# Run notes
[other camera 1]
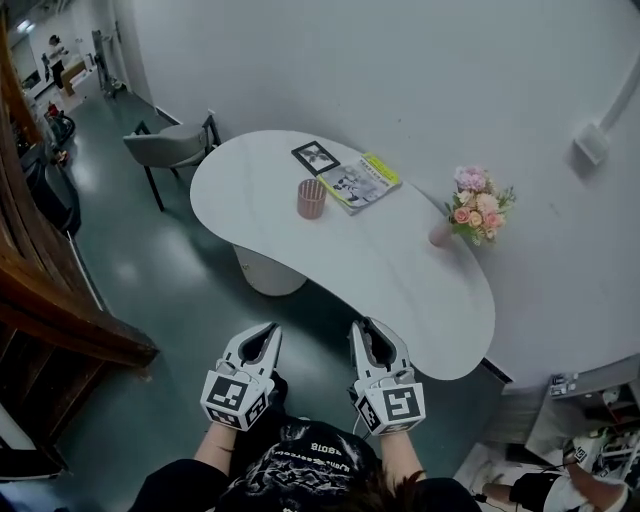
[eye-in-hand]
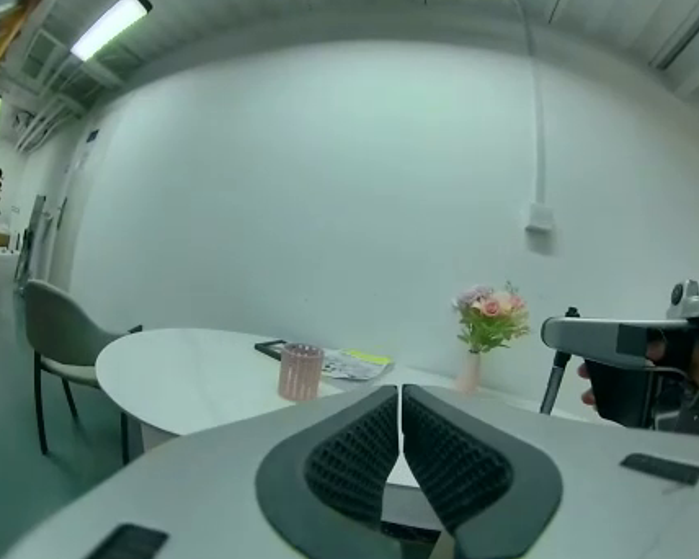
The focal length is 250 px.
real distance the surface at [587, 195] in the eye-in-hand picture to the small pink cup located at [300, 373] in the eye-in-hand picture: 115.0 cm
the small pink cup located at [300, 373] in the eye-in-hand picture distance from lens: 47.6 cm
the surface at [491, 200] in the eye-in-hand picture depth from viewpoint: 77.0 cm
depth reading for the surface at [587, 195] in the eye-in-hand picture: 65.5 cm
